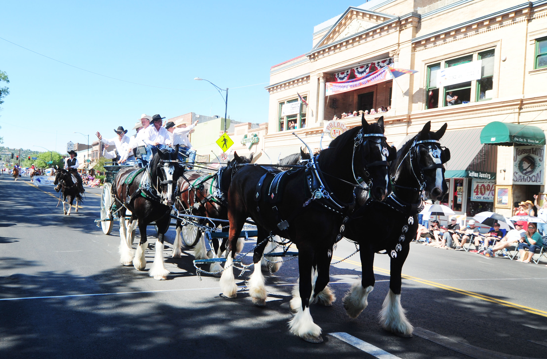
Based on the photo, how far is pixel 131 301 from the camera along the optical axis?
5559 mm

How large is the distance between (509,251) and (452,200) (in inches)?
260

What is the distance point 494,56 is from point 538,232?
9169 millimetres

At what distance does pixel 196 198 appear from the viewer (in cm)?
818

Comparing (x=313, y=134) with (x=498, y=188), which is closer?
(x=498, y=188)

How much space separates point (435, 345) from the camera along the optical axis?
4512 millimetres

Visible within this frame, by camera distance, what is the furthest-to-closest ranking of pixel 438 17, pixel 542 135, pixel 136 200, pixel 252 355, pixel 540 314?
pixel 438 17, pixel 542 135, pixel 136 200, pixel 540 314, pixel 252 355

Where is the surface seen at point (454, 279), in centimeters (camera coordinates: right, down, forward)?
(386, 213, 844)

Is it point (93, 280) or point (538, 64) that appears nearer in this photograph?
point (93, 280)

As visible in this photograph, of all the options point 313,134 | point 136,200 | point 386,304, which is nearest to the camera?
point 386,304

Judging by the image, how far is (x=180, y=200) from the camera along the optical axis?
8.67m

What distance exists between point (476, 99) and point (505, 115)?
6.07 ft

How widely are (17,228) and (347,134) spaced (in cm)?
1162

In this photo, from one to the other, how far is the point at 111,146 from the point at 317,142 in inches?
600

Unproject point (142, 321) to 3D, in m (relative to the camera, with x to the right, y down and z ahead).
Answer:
(-1.60, 1.73, 4.81)

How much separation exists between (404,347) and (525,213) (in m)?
12.6

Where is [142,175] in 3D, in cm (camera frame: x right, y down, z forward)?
(-252, -8, 760)

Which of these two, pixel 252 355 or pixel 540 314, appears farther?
pixel 540 314

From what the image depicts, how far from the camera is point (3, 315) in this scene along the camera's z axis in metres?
4.80

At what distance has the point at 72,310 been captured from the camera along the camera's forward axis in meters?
5.09

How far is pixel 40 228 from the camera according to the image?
12.3 metres

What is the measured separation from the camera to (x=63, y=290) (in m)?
5.93

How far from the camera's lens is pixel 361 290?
5117 millimetres
